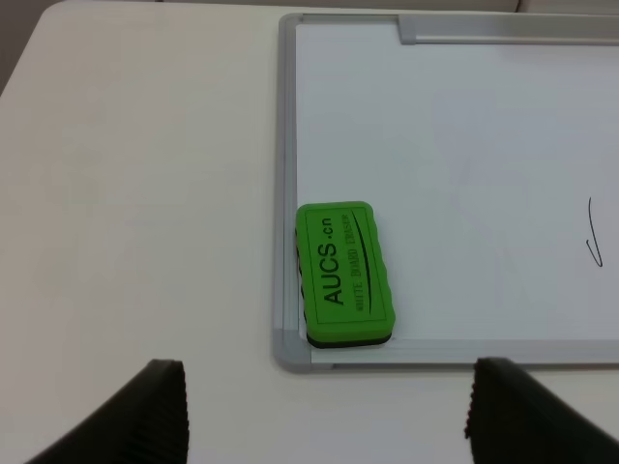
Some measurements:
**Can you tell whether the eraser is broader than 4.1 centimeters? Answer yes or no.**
yes

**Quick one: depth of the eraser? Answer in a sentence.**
The camera sees the eraser at a depth of 41.3 centimeters.

